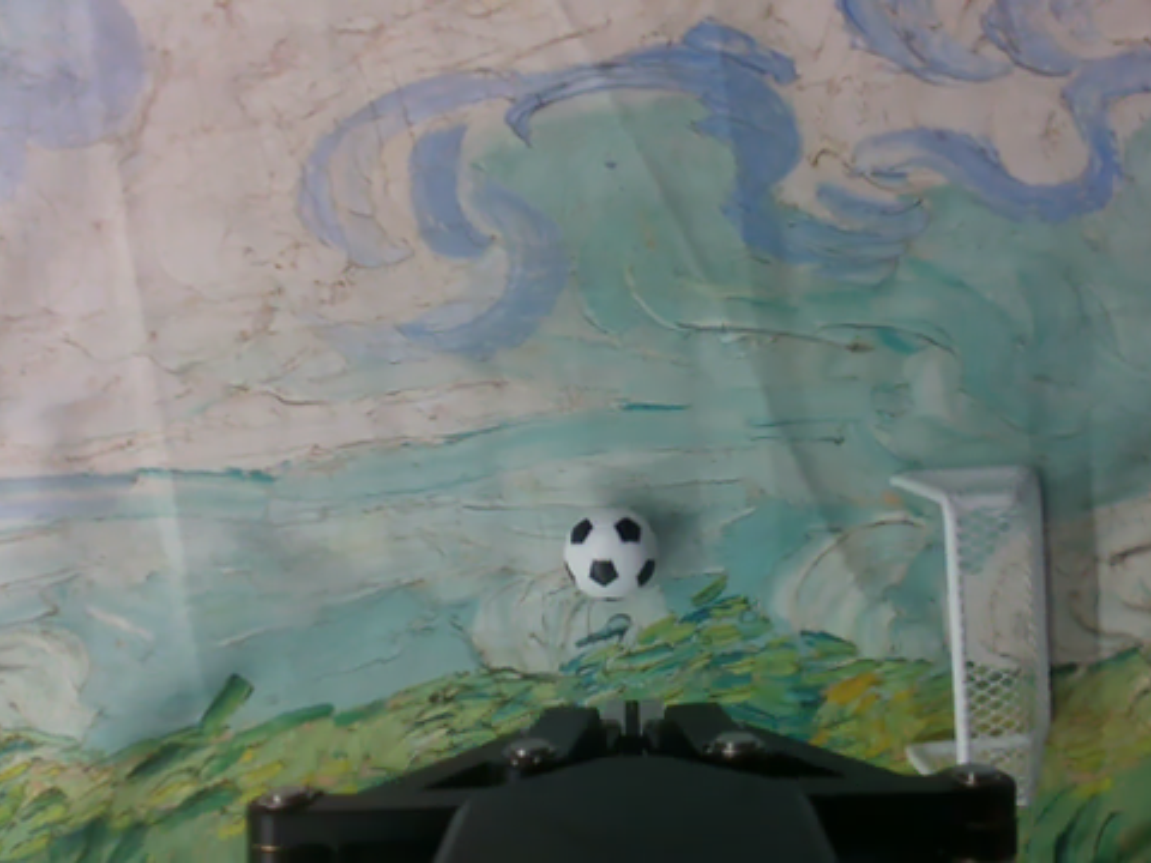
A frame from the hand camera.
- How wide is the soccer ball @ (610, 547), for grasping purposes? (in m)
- 0.032 m
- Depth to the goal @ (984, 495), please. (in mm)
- 367 mm
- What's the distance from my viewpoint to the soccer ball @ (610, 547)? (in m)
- 0.383 m
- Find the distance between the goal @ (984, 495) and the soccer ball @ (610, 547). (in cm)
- 13.0 cm
